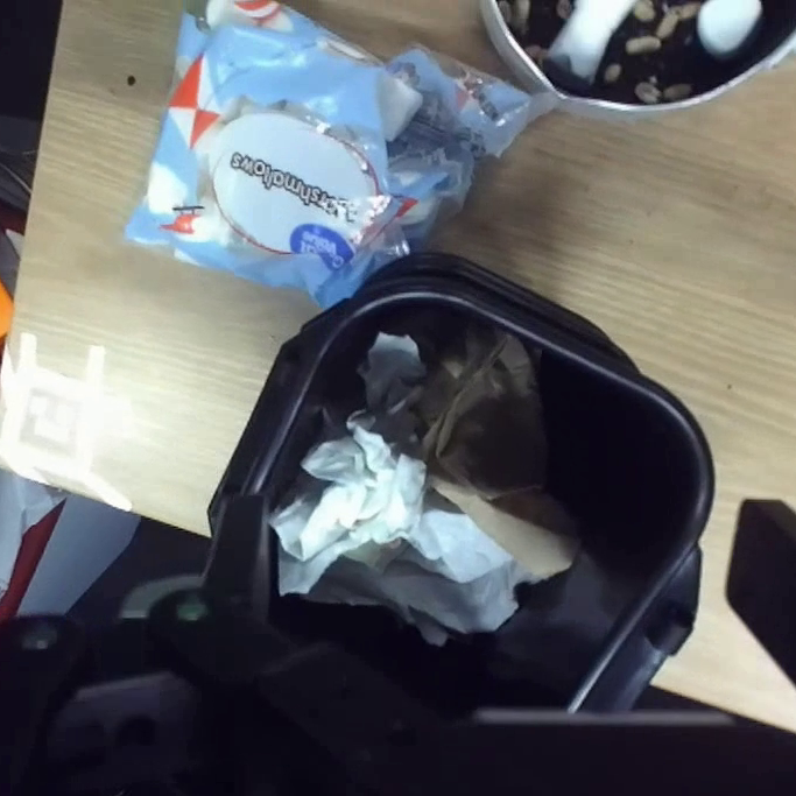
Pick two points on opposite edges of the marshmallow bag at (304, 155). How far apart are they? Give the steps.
True span ≈ 16.6 cm
Edges: (165, 111), (459, 204)
Span in the image = sqrt((459 - 165)^2 + (204 - 111)^2) = 308 px
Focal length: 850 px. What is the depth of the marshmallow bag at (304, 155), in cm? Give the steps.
Distance = focal length * true span / span in the image = 850 * 16.6 / 308 = 45.8 cm
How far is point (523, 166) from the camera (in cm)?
50.6
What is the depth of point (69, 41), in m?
0.519
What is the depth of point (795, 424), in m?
0.523
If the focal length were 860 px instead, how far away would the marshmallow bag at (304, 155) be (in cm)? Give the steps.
Distance = focal length * true span / span in the image = 860 * 16.6 / 308 = 46.4 cm
